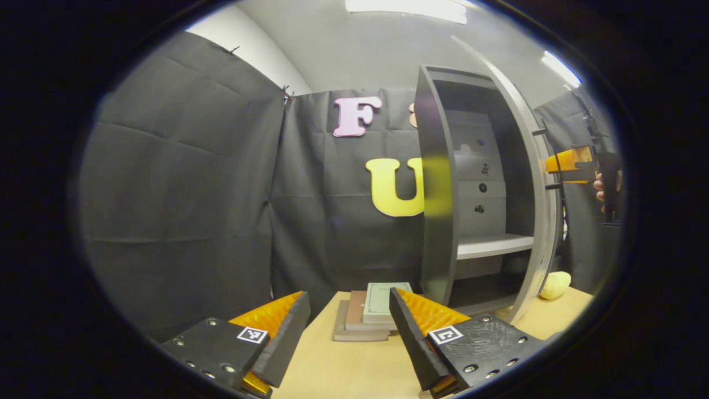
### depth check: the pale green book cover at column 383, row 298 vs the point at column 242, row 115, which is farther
the point at column 242, row 115

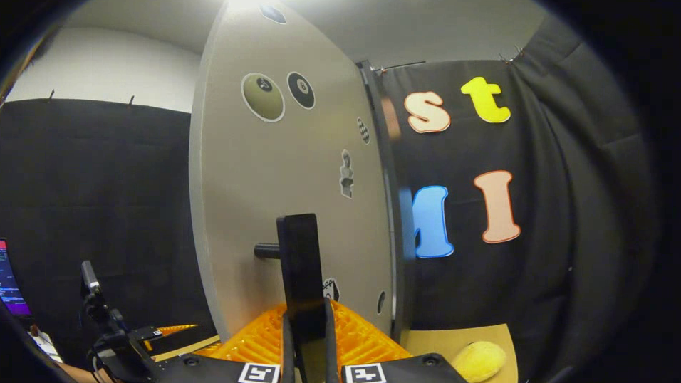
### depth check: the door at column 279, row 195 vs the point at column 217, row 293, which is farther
the door at column 279, row 195

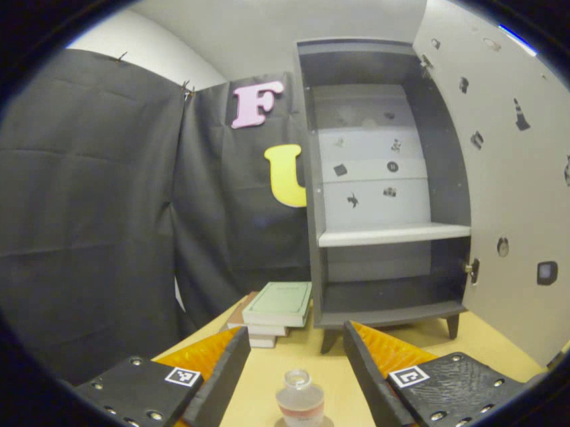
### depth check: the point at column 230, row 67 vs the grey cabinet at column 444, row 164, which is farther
the point at column 230, row 67

